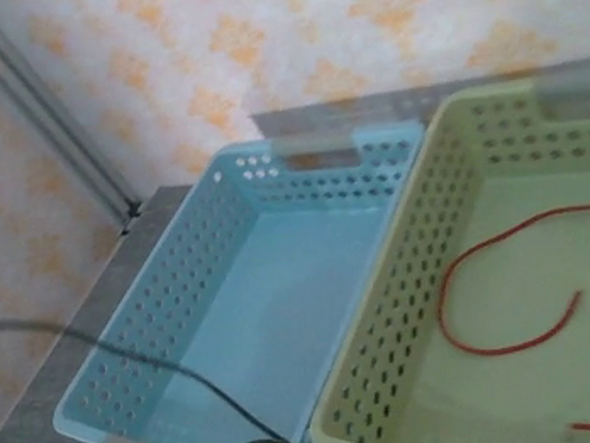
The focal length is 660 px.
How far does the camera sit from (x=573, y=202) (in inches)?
19.46

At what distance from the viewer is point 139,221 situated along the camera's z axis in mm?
763

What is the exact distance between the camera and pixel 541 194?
1.683 ft

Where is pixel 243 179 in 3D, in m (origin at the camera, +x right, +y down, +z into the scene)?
(-0.050, -0.040, 0.625)

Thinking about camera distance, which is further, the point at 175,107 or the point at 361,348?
the point at 175,107

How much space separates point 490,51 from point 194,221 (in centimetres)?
27.3

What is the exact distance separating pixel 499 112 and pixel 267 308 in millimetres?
236

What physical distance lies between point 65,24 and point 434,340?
45.8cm

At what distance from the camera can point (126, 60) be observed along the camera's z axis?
647mm

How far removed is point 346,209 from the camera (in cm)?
59.9

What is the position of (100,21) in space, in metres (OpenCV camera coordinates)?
(-0.185, -0.190, 0.618)

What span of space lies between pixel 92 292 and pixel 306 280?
10.64 inches

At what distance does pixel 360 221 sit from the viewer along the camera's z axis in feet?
1.911

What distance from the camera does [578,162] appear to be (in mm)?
505

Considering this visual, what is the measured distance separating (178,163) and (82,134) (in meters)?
0.125

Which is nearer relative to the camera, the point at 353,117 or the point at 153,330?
the point at 153,330

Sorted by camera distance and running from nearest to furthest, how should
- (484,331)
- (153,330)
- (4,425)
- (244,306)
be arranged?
(484,331) → (153,330) → (244,306) → (4,425)

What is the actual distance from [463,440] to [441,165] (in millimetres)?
193

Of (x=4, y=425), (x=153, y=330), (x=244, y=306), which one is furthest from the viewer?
(x=4, y=425)

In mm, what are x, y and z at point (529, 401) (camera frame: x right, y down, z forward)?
(138, 107, 407)

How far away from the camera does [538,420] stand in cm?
39.7

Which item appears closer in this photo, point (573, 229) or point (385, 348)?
point (385, 348)

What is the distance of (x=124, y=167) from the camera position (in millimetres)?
798
